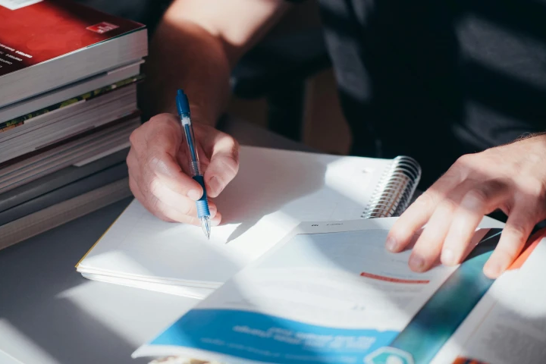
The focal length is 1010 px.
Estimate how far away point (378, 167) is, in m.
0.968
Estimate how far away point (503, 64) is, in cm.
110.2
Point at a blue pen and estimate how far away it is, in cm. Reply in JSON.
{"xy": [195, 161], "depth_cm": 90.5}
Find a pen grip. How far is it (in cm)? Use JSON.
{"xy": [202, 199], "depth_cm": 87.2}
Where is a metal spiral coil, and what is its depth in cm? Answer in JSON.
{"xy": [394, 189], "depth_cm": 91.6}
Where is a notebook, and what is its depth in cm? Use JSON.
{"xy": [249, 218], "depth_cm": 89.9}
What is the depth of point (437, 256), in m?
0.802
